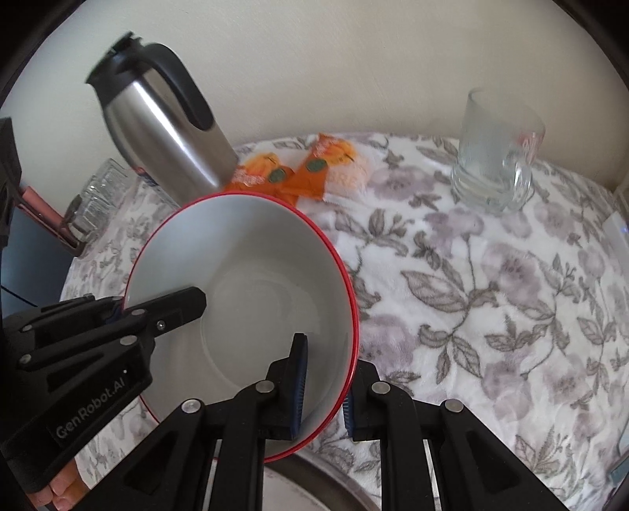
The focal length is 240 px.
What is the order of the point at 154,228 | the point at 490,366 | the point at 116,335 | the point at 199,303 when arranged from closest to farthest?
the point at 116,335
the point at 199,303
the point at 490,366
the point at 154,228

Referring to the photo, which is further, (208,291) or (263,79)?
(263,79)

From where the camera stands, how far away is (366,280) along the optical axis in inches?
8.39

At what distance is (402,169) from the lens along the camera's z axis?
257 millimetres

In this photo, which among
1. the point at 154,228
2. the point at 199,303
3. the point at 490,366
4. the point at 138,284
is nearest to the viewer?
the point at 138,284

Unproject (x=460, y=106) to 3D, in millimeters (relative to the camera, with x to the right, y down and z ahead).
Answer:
(204, -247, 239)

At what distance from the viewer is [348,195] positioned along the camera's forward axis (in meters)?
0.23

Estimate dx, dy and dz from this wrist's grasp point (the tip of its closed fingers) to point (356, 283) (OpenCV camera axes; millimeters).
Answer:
(33, -31, 87)

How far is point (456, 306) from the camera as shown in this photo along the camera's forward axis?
7.16 inches

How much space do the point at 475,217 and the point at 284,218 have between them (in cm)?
21.6

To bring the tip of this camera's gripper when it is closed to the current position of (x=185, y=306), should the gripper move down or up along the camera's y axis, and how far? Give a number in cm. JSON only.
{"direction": "up", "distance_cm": 2.1}

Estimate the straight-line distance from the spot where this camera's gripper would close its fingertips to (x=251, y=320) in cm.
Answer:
4.4

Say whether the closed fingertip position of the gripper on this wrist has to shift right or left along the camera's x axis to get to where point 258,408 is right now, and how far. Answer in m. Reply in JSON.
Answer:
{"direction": "left", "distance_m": 0.020}

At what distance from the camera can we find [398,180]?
0.827 ft

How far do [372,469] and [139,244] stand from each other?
449 mm

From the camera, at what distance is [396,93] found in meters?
0.25

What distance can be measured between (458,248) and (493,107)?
14.5 cm

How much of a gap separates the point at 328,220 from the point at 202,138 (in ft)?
0.61

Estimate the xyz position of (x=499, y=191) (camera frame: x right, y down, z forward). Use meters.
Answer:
(0.174, -0.083, 0.176)

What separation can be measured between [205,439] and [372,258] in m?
0.19

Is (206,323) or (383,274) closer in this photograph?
(206,323)

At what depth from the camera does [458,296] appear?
184mm

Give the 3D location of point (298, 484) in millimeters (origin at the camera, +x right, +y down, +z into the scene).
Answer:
(-13, 131, 111)

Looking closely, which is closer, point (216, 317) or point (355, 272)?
point (216, 317)

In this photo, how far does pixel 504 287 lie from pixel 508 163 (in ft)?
0.37

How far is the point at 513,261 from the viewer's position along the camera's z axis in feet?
0.60

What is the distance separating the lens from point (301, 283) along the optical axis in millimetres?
132
